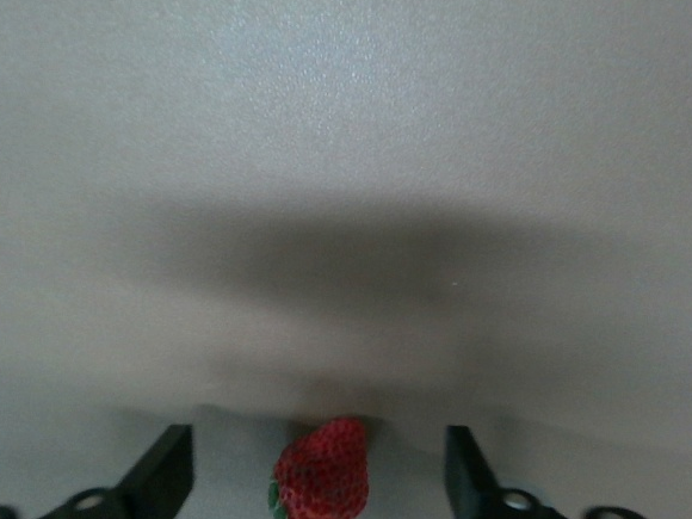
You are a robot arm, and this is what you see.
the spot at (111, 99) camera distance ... 140 mm
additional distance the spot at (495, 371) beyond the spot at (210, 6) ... 24 mm
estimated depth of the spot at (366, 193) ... 145 mm
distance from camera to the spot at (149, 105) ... 140 mm
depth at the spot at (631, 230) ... 147 mm
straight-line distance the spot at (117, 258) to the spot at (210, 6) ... 83 mm
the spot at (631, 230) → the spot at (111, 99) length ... 168 mm
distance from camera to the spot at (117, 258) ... 151 mm
